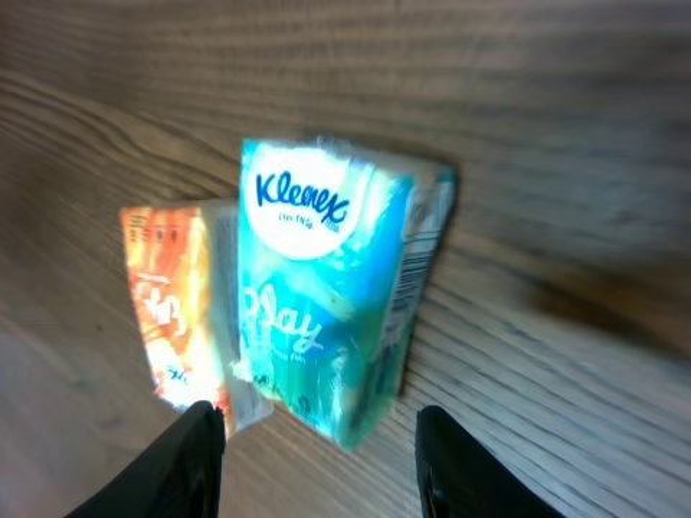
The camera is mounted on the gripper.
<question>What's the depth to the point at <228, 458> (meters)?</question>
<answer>0.202</answer>
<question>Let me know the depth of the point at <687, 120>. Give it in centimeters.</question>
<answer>9.2</answer>
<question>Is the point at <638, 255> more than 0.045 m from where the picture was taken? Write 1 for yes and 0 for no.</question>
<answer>1</answer>
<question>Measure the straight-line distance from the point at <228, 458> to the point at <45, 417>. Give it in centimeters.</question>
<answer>19.5</answer>
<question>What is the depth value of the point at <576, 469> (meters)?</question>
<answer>0.118</answer>
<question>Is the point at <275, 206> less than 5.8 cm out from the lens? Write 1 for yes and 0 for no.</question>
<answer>0</answer>
